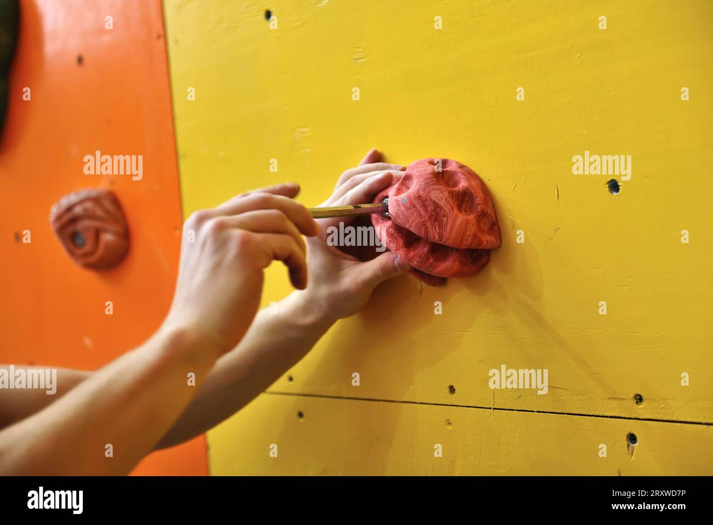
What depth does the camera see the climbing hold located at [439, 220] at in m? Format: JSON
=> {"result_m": 0.978}
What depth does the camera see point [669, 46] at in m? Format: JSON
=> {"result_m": 0.931}
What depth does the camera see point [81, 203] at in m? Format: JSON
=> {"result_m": 1.422}
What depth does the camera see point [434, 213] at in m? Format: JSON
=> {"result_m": 0.979}
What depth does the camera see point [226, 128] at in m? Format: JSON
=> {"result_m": 1.259}
